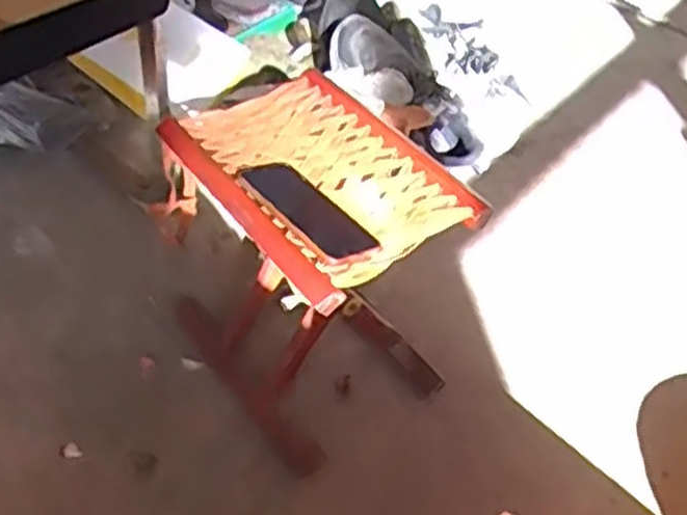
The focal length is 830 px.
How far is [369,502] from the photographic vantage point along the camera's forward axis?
39.59 inches

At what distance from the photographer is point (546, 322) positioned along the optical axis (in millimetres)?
1239

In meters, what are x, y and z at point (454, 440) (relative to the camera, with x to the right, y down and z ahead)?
(0.141, 0.233, 1.058)

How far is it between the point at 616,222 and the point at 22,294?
949mm

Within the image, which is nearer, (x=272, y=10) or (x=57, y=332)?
(x=57, y=332)

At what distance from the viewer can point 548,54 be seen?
164.2cm

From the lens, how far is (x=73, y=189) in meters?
1.274

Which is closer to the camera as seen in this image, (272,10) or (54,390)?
(54,390)

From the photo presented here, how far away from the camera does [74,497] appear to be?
0.946m

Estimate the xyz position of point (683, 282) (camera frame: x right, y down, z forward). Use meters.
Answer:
(0.538, 0.040, 1.328)

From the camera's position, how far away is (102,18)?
90.9 cm

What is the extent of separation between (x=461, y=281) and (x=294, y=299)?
350 mm

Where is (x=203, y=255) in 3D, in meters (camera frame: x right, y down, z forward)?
(-0.212, -0.002, 1.248)

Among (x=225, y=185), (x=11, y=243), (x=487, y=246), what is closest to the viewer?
(x=225, y=185)

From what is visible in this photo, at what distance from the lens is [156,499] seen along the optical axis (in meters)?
0.973

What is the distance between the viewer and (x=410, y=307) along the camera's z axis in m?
1.213

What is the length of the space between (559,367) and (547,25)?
2.874 feet

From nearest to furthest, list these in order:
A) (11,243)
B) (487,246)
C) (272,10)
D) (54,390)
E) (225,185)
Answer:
(225,185) → (54,390) → (11,243) → (487,246) → (272,10)

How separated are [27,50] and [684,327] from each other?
0.976 meters

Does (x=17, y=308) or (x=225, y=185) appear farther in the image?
(x=17, y=308)

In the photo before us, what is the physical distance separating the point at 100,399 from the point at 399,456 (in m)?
0.386

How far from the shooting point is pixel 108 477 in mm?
972

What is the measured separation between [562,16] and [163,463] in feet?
4.402
